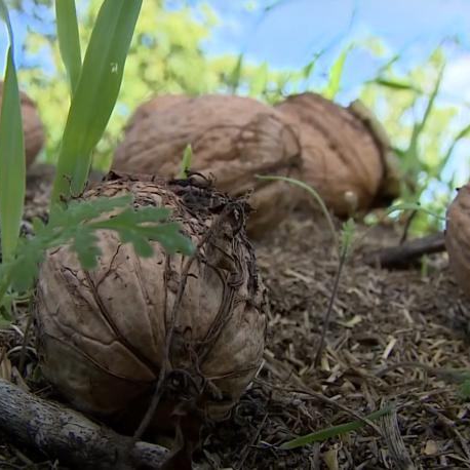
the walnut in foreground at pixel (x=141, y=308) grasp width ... 4 centimeters
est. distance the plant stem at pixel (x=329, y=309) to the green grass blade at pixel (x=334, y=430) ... 4 centimeters
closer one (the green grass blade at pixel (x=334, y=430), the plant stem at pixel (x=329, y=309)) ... the green grass blade
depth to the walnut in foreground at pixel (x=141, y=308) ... 11 centimeters
